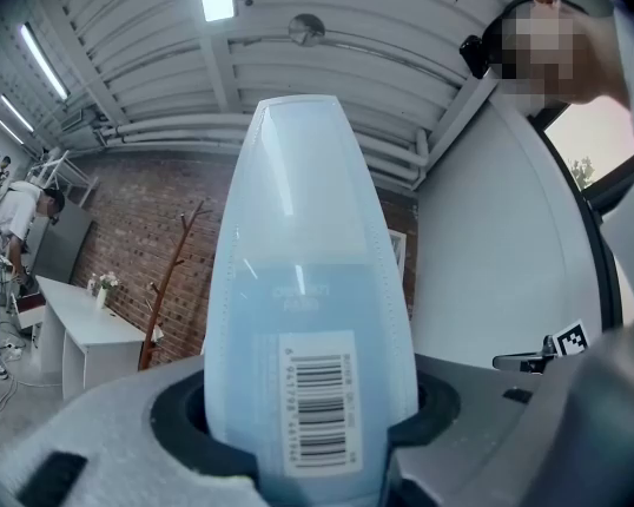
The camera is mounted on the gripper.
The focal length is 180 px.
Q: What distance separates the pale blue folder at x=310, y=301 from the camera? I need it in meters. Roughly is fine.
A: 0.07 meters
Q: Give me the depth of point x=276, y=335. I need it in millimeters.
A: 65 millimeters
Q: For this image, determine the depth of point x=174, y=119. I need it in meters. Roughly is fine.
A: 1.15 meters
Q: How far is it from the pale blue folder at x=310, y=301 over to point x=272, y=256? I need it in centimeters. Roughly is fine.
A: 3 centimeters
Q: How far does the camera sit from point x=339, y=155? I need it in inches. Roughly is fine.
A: 4 inches
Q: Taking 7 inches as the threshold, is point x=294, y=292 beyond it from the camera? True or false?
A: false
